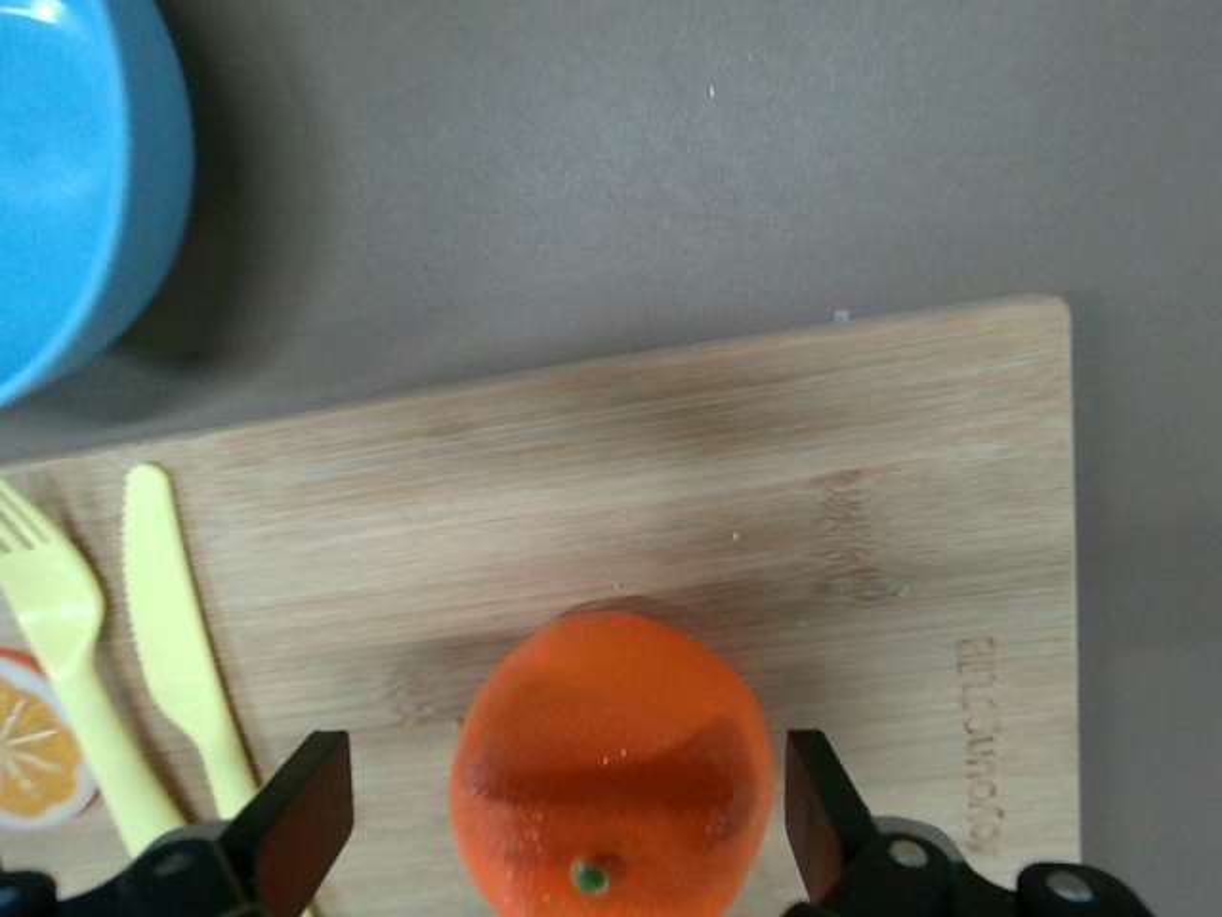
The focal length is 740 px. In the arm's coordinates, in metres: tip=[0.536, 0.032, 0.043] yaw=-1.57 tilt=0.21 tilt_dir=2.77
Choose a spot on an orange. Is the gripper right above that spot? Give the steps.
Orange: pixel (48, 784)
Where the gripper would land: (570, 746)
Error right in the picture ~ -0.161 m
Error up in the picture ~ -0.042 m
Picture right, in the arm's axes = (cos(yaw), sin(yaw)) = (cos(-1.57), sin(-1.57)) = (0.001, -1.000)
Picture up, in the arm's axes = (-sin(yaw), cos(yaw)) = (1.000, 0.001)
Move = error right * picture right + error up * picture up = -0.161 * (0.001, -1.000) + (-0.042) * (1.000, 0.001) = (-0.042, 0.161) m
Target = tip + move = (0.536, 0.032) + (-0.042, 0.161) = (0.494, 0.193) m
Length of the move = sqrt((-0.042)**2 + 0.161**2) = 0.166 m
Lined up (within 0.02 m)? 0.166 >= 0.02, so no
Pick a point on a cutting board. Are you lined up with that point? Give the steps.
Cutting board: pixel (837, 501)
Where the gripper would land: (570, 746)
Error right in the picture ~ 0.063 m
Error up in the picture ~ 0.045 m
Picture right, in the arm's axes = (cos(yaw), sin(yaw)) = (cos(-1.57), sin(-1.57)) = (0.001, -1.000)
Picture up, in the arm's axes = (-sin(yaw), cos(yaw)) = (1.000, 0.001)
Move = error right * picture right + error up * picture up = 0.063 * (0.001, -1.000) + 0.045 * (1.000, 0.001) = (0.045, -0.063) m
Target = tip + move = (0.536, 0.032) + (0.045, -0.063) = (0.581, -0.031) m
Length of the move = sqrt(0.045**2 + (-0.063)**2) = 0.077 m
Lined up (within 0.02 m)? 0.077 >= 0.02, so no
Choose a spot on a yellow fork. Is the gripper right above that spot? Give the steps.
Yellow fork: pixel (48, 583)
Where the gripper would land: (570, 746)
Error right in the picture ~ -0.145 m
Error up in the picture ~ 0.023 m
Picture right, in the arm's axes = (cos(yaw), sin(yaw)) = (cos(-1.57), sin(-1.57)) = (0.001, -1.000)
Picture up, in the arm's axes = (-sin(yaw), cos(yaw)) = (1.000, 0.001)
Move = error right * picture right + error up * picture up = -0.145 * (0.001, -1.000) + 0.023 * (1.000, 0.001) = (0.023, 0.145) m
Target = tip + move = (0.536, 0.032) + (0.023, 0.145) = (0.559, 0.177) m
Length of the move = sqrt(0.023**2 + 0.145**2) = 0.147 m
Lined up (within 0.02 m)? 0.147 >= 0.02, so no
